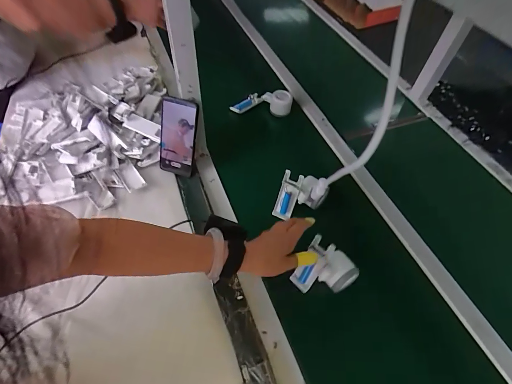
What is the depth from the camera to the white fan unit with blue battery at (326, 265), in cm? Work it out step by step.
Opposite edges: (308, 247), (355, 280)
True size across the line of sight ≈ 10.5 cm
Size in the image = √((355 - 308)² + (280 - 247)²) = 57 px
Focal length ≈ 290 px
Depth = focal length × true size / size in the image = 290 × 10.5 / 57 = 53.4 cm
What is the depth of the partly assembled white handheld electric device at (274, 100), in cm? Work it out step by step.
Opposite edges: (229, 107), (290, 112)
True size across the line of sight ≈ 16.9 cm
Size in the image = √((290 - 229)² + (112 - 107)²) = 61 px
Depth = focal length × true size / size in the image = 290 × 16.9 / 61 = 80.3 cm
